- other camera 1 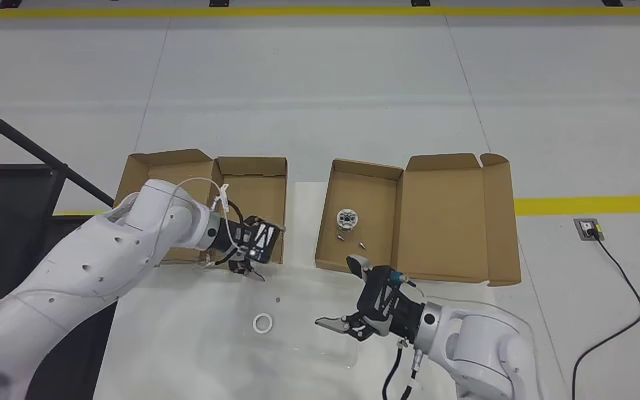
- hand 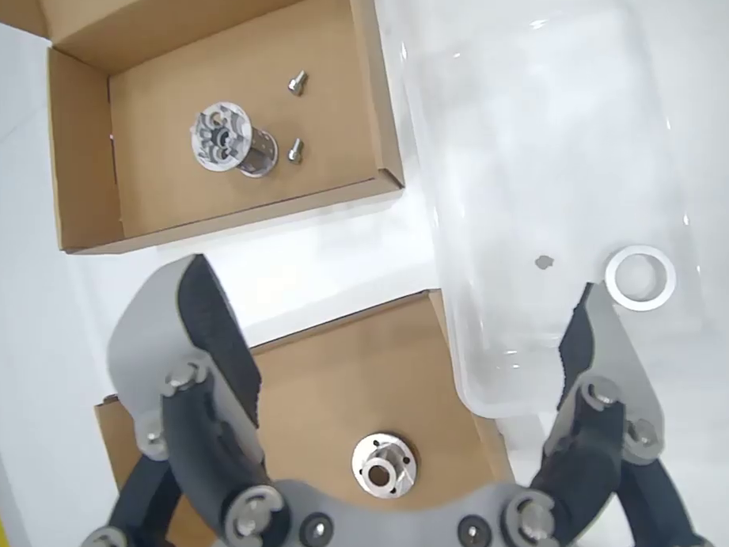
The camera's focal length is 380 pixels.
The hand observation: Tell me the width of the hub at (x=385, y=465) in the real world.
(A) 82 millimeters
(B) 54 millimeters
B
